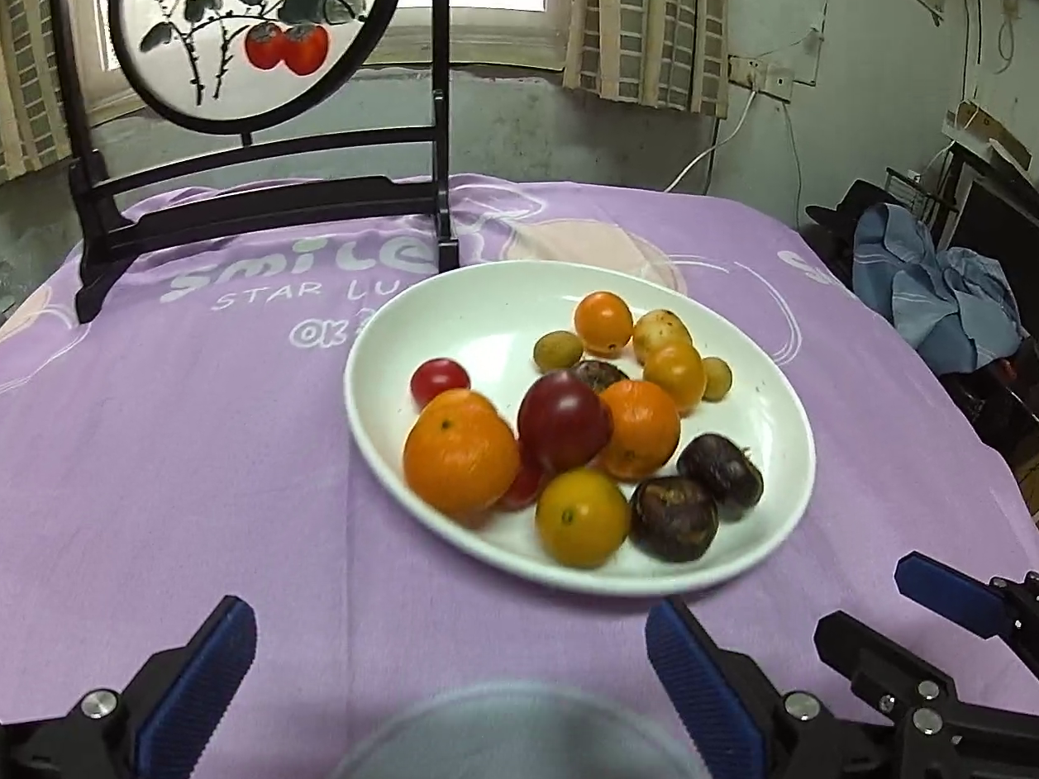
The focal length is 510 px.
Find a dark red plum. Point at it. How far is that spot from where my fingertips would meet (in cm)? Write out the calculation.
Where the fingertips would meet: pixel (447, 590), depth ≈ 13.1 cm
Dark red plum: pixel (563, 421), depth ≈ 18.9 cm
Forward = object depth − fingertip depth = 18.9 − 13.1 = 5.8 cm
Right of the fingertips ≈ 4.4 cm
Down from the fingertips ≈ -4.8 cm
Total distance = √(forward² + right² + down²) = √(5.8² + 4.4² + (-4.8)²) = 8.7 cm
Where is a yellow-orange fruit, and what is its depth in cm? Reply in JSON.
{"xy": [581, 516], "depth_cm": 18.0}
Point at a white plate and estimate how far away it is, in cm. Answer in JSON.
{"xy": [771, 396], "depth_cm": 26.3}
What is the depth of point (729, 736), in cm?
7.0
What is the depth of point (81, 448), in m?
0.253
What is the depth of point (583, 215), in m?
0.448
